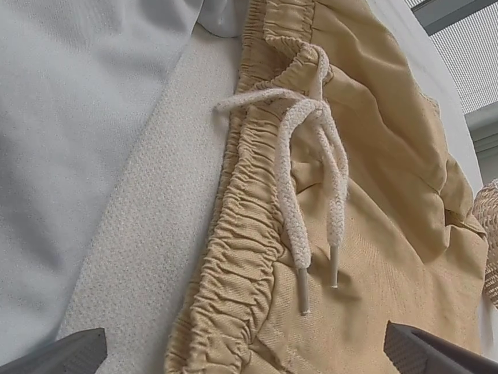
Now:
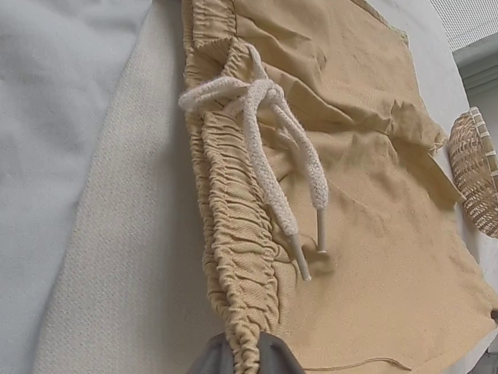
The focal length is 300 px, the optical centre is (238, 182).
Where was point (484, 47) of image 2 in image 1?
[493, 113]
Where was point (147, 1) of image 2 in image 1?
[182, 39]
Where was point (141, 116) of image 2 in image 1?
[160, 200]
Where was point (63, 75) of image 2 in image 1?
[50, 137]
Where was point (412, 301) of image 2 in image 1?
out of view
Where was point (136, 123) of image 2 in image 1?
[153, 211]
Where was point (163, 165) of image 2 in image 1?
[187, 275]
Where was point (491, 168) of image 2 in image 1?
out of view
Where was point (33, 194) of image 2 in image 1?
out of view
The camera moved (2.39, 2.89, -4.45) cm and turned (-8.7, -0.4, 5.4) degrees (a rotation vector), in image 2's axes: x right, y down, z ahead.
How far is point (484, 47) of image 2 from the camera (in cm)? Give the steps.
Match in image 1: (493, 113)
Lens distortion: too large to triangulate
Estimated depth: about 132.0 cm
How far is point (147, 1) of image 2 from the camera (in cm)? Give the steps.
Match in image 1: (182, 39)
Lens distortion: too large to triangulate
Estimated depth: about 16.3 cm
